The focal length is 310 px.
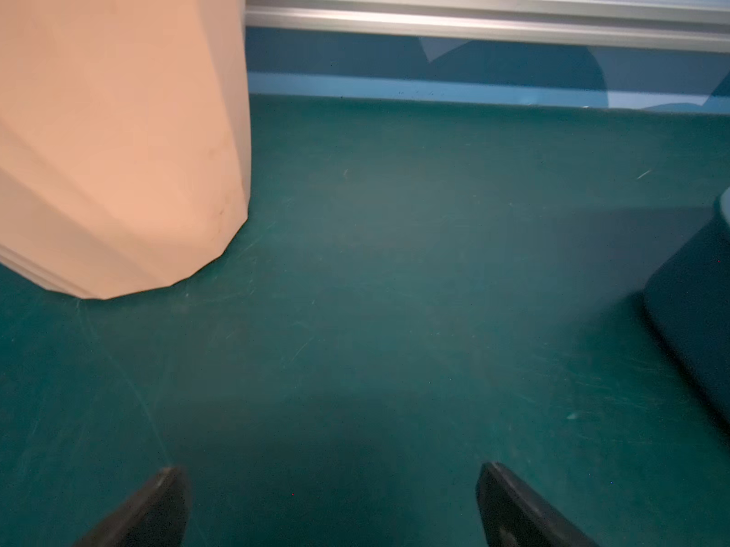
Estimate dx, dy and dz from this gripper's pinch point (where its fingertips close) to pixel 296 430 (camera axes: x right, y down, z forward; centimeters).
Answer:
(-2.2, 1.3, 4.4)

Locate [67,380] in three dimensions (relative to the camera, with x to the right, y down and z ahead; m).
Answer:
(-0.145, 0.049, 0.132)

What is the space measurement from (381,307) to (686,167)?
13.35 inches

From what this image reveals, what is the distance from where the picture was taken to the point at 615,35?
1.069 feet

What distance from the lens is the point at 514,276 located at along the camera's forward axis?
0.698 feet

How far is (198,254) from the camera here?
16.7 cm

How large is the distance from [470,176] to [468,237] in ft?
0.235

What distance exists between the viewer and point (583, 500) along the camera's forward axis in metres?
0.139

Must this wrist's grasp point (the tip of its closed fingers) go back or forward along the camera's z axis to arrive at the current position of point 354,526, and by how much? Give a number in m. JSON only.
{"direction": "forward", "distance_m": 0.027}

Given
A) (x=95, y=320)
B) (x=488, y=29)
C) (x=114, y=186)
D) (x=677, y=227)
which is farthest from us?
(x=488, y=29)

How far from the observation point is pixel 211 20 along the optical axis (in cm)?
10.8

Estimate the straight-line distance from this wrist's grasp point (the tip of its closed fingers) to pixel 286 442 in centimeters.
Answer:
5.1

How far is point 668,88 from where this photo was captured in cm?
40.8

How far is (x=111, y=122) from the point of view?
9.6cm

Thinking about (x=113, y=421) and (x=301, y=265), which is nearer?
(x=113, y=421)

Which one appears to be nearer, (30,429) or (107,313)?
(30,429)

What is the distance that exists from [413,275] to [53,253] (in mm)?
184

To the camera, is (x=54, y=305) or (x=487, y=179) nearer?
(x=54, y=305)

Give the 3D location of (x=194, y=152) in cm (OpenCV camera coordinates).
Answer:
(-7.4, -4.9, 12.7)

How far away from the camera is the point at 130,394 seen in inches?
5.24

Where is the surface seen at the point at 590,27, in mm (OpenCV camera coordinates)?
(209, -216, 322)

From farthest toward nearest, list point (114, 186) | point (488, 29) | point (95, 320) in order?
1. point (488, 29)
2. point (95, 320)
3. point (114, 186)

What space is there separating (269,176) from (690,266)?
260 mm

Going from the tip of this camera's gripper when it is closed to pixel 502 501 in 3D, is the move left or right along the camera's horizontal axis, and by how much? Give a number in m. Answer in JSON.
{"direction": "right", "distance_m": 0.043}

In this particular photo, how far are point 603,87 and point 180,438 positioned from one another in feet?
1.726

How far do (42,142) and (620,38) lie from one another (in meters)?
0.449

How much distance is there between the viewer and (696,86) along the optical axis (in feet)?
1.345
